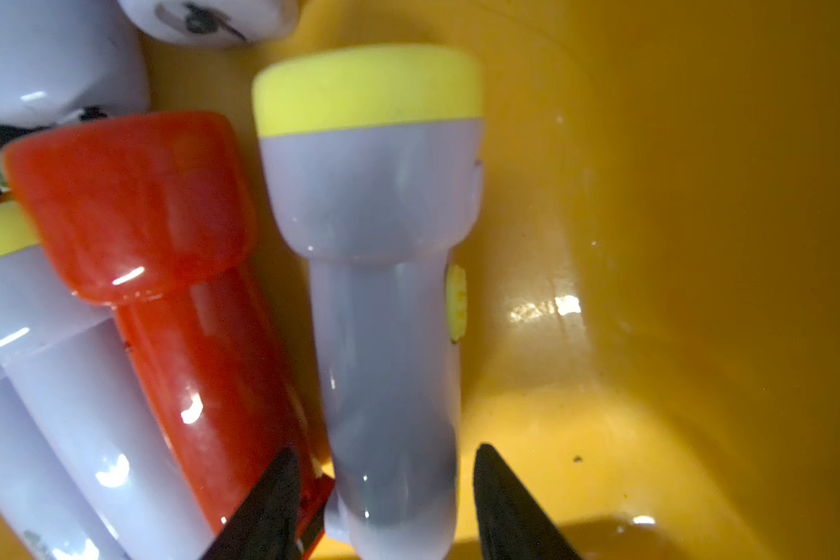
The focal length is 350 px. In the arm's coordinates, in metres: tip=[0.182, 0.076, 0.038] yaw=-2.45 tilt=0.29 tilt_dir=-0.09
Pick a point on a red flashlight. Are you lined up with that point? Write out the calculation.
Red flashlight: pixel (130, 192)
Spot straight below the gripper: (377, 458)
Offset right in the image ≈ -0.045 m
Offset up in the image ≈ 0.068 m
Image right, in the arm's axes = (cos(yaw), sin(yaw)) = (cos(-2.45), sin(-2.45)) = (-0.770, -0.638)
Image up, in the arm's axes = (-sin(yaw), cos(yaw)) = (0.638, -0.770)
Move = offset right × image right + offset up × image up = -0.045 × (-0.770, -0.638) + 0.068 × (0.638, -0.770) = (0.078, -0.024) m
Goal = tip + move = (0.182, 0.076) + (0.078, -0.024) = (0.260, 0.052) m
Distance to move = √(0.078² + (-0.024)²) = 0.082 m
Lined up (within 0.02 m)? 0.082 ≥ 0.02, so no
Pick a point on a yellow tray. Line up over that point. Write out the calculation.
Yellow tray: pixel (663, 254)
Spot straight below the gripper: (377, 458)
Offset right in the image ≈ 0.070 m
Offset up in the image ≈ 0.051 m
Image right, in the arm's axes = (cos(yaw), sin(yaw)) = (cos(-2.45), sin(-2.45)) = (-0.770, -0.638)
Image up, in the arm's axes = (-sin(yaw), cos(yaw)) = (0.638, -0.770)
Move = offset right × image right + offset up × image up = 0.070 × (-0.770, -0.638) + 0.051 × (0.638, -0.770) = (-0.021, -0.084) m
Goal = tip + move = (0.182, 0.076) + (-0.021, -0.084) = (0.161, -0.008) m
Distance to move = √((-0.021)² + (-0.084)²) = 0.087 m
Lined up to begin with (within 0.02 m)? 0.087 ≥ 0.02, so no
